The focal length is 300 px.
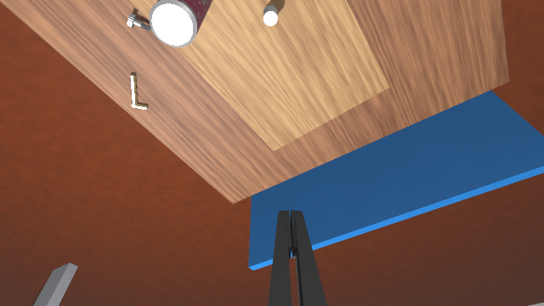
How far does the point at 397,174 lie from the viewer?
0.654m

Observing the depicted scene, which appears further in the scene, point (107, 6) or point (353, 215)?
point (353, 215)

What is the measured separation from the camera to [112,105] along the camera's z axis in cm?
151.0

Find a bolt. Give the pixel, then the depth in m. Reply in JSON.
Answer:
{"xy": [134, 21], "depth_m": 0.443}

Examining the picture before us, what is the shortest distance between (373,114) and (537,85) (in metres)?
1.475

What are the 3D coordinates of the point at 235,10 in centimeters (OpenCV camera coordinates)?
(-5.6, -21.6, 44.7)

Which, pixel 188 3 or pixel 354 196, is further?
pixel 354 196

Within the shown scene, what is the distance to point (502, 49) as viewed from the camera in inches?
19.59

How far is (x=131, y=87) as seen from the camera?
0.521m

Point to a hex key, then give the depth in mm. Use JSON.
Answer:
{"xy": [134, 93], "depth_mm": 530}

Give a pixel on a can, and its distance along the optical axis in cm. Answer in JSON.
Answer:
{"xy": [178, 20], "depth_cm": 32.8}

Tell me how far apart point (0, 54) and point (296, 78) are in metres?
1.524

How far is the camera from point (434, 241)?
7.951 ft

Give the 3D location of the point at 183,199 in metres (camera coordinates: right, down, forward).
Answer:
(-0.603, 0.314, 2.005)

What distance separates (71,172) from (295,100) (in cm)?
181.1

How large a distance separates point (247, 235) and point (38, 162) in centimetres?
144.0

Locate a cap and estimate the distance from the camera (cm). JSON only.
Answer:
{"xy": [270, 15], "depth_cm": 42.6}

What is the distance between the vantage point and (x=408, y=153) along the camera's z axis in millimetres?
674

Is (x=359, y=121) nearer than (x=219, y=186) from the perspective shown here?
Yes

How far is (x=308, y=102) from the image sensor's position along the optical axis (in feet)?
1.827

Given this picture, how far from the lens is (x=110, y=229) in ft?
7.261
